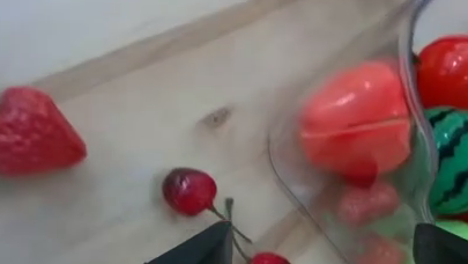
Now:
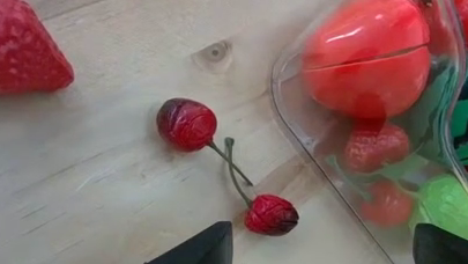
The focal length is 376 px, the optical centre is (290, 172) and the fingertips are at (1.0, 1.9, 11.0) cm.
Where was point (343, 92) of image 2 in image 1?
[336, 155]
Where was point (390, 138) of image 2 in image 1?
[380, 195]
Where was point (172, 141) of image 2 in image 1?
[176, 207]
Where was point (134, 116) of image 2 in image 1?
[141, 183]
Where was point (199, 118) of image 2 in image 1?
[200, 187]
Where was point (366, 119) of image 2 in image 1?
[358, 178]
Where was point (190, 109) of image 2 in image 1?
[192, 179]
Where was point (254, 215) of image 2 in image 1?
out of view
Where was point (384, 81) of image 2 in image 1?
[373, 144]
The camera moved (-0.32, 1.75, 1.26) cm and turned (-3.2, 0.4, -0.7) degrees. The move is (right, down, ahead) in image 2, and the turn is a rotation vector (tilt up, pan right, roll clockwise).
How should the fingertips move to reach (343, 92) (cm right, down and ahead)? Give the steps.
Match in image 1: (336, 155)
Lens distortion: small
With the camera's turn undone = (336, 155) rotated by (3.2, -0.4, 0.7) degrees = (334, 134)
Shift in y = 134 - 92 = 42 px
Pixels from centre = 134 - 172 = -38 px
Depth = (focal length × move down - pixels from centre × move ahead) / shift = (376 × 1.75 - (-38) × 1.26) / 42 = (658 - (-47.88)) / 42 = 705.88 / 42 = 16.8 cm
Right of the camera = (x - centre x) × depth / focal length = (343 - 290) × 16.8 / 376 = 2.4 cm
Down from the camera = (y - centre y) × depth / focal length = (92 - 172) × 16.8 / 376 = -3.6 cm
From the fingertips = (right, down, depth) - fingertips = (2.4, -3.6, 16.8) - (1.0, 1.9, 11.0) = (1.4, -5.5, 5.8) cm
Between the fingers? no
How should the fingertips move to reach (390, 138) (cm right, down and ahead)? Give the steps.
Match in image 1: (380, 195)
Lens distortion: small
With the camera's turn undone = (380, 195) rotated by (3.2, -0.4, 0.7) degrees = (377, 175)
Shift in y = 175 - 138 = 37 px
Pixels from centre = 175 - 172 = 3 px
Depth = (focal length × move down - pixels from centre × move ahead) / shift = (376 × 1.75 - 3 × 1.26) / 37 = (658 - 3.78) / 37 = 654.22 / 37 = 17.7 cm
Right of the camera = (x - centre x) × depth / focal length = (390 - 290) × 17.7 / 376 = 4.7 cm
Down from the camera = (y - centre y) × depth / focal length = (138 - 172) × 17.7 / 376 = -1.6 cm
From the fingertips = (right, down, depth) - fingertips = (4.7, -1.6, 17.7) - (1.0, 1.9, 11.0) = (3.7, -3.5, 6.7) cm
Between the fingers? no
